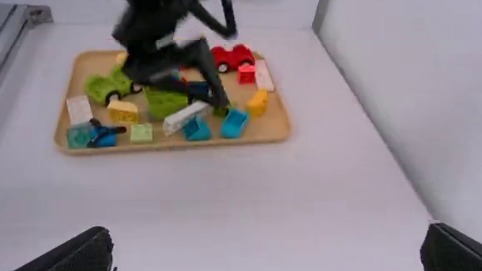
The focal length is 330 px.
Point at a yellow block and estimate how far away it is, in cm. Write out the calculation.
Pixel: (122, 112)
Edges: (109, 112), (137, 112)
Apparent size = 137 - 109 = 28 px
Real size ≈ 4.7 cm
Distance from the camera = focal length × real size / apparent size = 330 × 4.7 / 28 = 55.4 cm
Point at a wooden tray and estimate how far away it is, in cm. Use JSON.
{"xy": [270, 127], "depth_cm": 58.9}
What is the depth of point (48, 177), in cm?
45.2
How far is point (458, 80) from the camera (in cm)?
48.6
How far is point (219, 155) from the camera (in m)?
0.529
